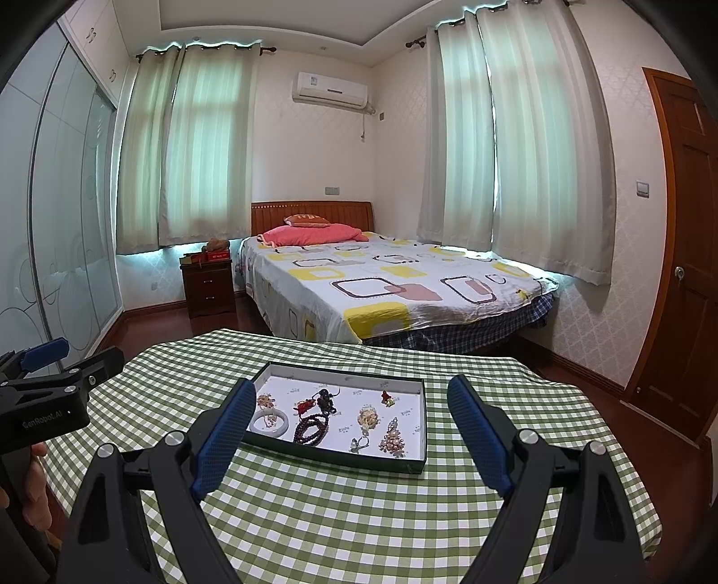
**Question:** Compute the depth of the spot at pixel (337, 274) in camera coordinates. Round it. Reply in plain English.
**Answer:** It's about 1.2 m away.

**Question:** whats closer to the camera the spot at pixel (344, 136) or the spot at pixel (467, 103)
Reply in plain English.
**Answer:** The spot at pixel (467, 103), it seems.

**Question:** How far does the spot at pixel (371, 130) lie from the point of view of this shot? Round it. Reply in plain English.
**Answer:** Somewhere near 2.8 m.

**Question:** Which is nearer to us in this shot, the spot at pixel (352, 247) or the spot at pixel (404, 223)? Reply in plain English.
**Answer:** the spot at pixel (352, 247)

**Question:** How far from the camera would you say the spot at pixel (408, 190) is? Round it. Reply in plain English.
**Answer:** Estimated at 2.5 m.

